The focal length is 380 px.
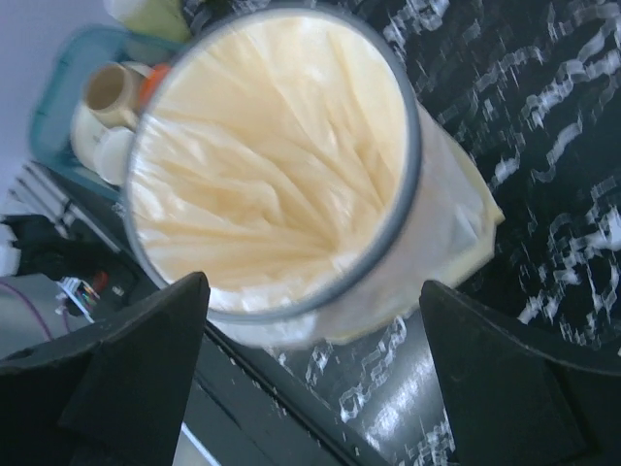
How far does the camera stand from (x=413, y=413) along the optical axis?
0.437 metres

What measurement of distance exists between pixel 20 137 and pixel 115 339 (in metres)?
0.876

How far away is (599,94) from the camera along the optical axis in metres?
0.423

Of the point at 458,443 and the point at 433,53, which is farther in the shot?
the point at 433,53

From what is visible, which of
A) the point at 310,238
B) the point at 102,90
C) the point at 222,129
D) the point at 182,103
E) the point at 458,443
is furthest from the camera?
the point at 102,90

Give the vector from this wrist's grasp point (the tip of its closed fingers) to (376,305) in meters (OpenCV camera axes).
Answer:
(0.052, 0.036, 0.159)

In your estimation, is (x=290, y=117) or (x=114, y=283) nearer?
(x=290, y=117)

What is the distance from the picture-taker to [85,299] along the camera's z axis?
654 millimetres

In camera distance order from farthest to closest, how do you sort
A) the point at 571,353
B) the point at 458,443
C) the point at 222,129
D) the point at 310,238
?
1. the point at 310,238
2. the point at 222,129
3. the point at 458,443
4. the point at 571,353

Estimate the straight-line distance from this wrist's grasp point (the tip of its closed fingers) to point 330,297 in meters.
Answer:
0.090

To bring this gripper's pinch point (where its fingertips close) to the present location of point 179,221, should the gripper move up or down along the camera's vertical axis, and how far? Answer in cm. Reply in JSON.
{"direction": "up", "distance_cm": 3.2}

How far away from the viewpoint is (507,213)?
436 millimetres

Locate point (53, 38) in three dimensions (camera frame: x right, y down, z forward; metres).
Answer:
(-0.480, -0.366, 0.692)

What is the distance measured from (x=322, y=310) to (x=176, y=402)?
0.465ft

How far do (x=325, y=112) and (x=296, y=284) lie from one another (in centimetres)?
17.9

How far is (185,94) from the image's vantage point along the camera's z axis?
1.084 feet

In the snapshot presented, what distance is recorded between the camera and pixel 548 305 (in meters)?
0.406

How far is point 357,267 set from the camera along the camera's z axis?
23.3cm

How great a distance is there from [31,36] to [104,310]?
0.503 m

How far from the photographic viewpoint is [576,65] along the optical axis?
436 millimetres

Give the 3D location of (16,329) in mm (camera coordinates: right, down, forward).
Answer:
(-560, 174, 708)

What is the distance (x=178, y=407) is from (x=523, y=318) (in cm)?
40.2

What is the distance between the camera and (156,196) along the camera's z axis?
313mm

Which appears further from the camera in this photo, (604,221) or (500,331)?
(604,221)

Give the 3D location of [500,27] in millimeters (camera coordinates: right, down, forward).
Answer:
(235, -265, 476)

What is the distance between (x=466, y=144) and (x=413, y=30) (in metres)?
0.184

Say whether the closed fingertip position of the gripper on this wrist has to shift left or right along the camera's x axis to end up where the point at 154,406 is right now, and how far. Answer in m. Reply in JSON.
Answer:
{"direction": "left", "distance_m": 0.042}
